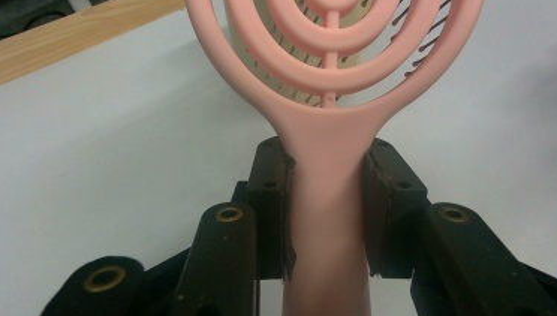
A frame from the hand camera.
Let me check the distance from point (x=238, y=165) to point (x=553, y=125). (Unit: centimeters) A rough figure will do. Answer: 25 cm.
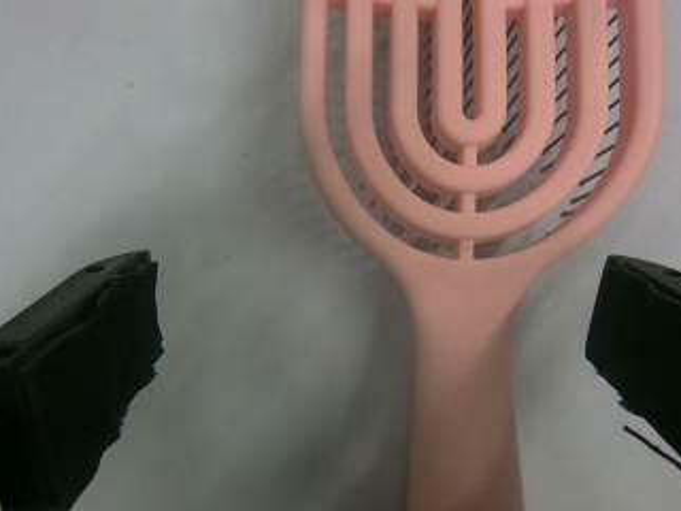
Let me check the distance from point (x=622, y=418) to point (x=403, y=375). (Unit: centimeters) A rough figure will do. Answer: 6 cm.
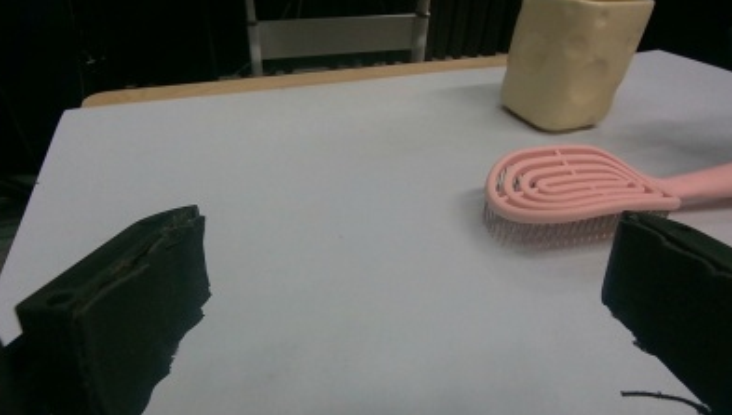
Let me check the distance from point (x=420, y=317) to point (x=103, y=77). (Unit: centimeters) A rough figure will do. Answer: 171 cm.
